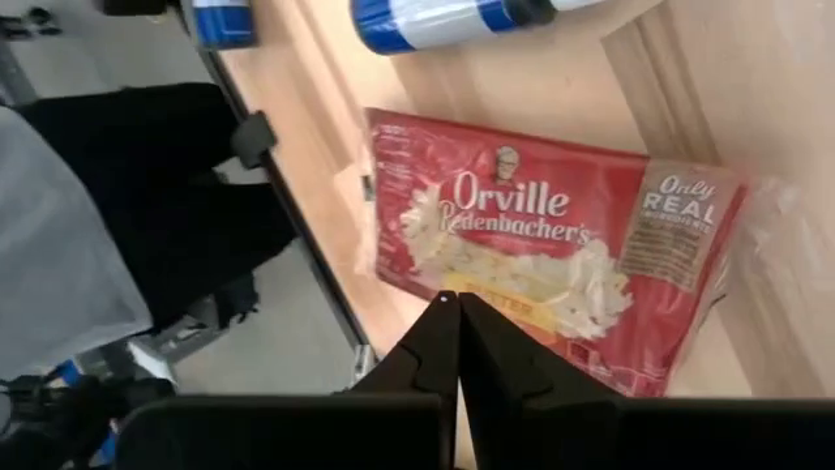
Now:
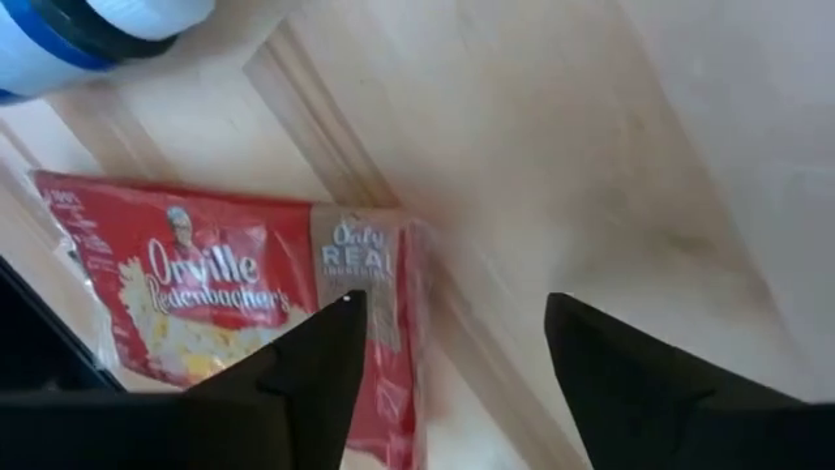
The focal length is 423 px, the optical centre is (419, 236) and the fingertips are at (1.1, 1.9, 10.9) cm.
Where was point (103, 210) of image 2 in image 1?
[428, 144]
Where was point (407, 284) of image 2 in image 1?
[729, 234]
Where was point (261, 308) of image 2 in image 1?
[553, 239]
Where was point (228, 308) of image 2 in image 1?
[517, 236]
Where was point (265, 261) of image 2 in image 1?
[579, 200]
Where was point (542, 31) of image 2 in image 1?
out of view
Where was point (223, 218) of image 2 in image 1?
[553, 160]
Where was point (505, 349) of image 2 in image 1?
[784, 311]
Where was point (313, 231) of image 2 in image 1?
[645, 179]
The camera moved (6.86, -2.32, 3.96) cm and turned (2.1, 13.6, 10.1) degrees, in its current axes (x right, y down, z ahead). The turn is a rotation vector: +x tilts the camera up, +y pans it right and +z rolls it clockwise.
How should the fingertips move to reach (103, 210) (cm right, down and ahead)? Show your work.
Match in image 1: (428, 144)
Lens distortion: small
With the camera's turn undone = (428, 144) rotated by (-2.1, -13.6, -10.1) degrees = (311, 167)
Parallax in x = 311 - 103 = 208 px
Pixels from centre = 311 - 419 = -108 px
Depth = (focal length · move right - pixels from centre · move ahead) / parallax = (423 · 6.86 - (-108) · 3.96) / 208 = (2901.78 - (-427.68)) / 208 = 3329.46 / 208 = 16.0 cm
Right of the camera = (x - centre x) · depth / focal length = (103 - 419) · 16.0 / 423 = -12.0 cm
Down from the camera = (y - centre y) · depth / focal length = (210 - 236) · 16.0 / 423 = -1.0 cm
Offset = (right, down, depth) - fingertips = (-12.0, -1.0, 16.0) - (1.1, 1.9, 10.9) = (-13.1, -2.9, 5.1) cm
Between the fingers? no
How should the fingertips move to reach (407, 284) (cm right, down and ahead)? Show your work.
Match in image 1: (729, 234)
Lens distortion: small
With the camera's turn undone = (729, 234) rotated by (-2.1, -13.6, -10.1) degrees = (592, 209)
Parallax in x = 592 - 407 = 185 px
Pixels from centre = 592 - 419 = 173 px
Depth = (focal length · move right - pixels from centre · move ahead) / parallax = (423 · 6.86 - 173 · 3.96) / 185 = (2901.78 - 685.08) / 185 = 2216.7 / 185 = 12.0 cm
Right of the camera = (x - centre x) · depth / focal length = (407 - 419) · 12.0 / 423 = -0.3 cm
Down from the camera = (y - centre y) · depth / focal length = (284 - 236) · 12.0 / 423 = 1.4 cm
Offset = (right, down, depth) - fingertips = (-0.3, 1.4, 12.0) - (1.1, 1.9, 10.9) = (-1.4, -0.5, 1.1) cm
Between the fingers? maybe
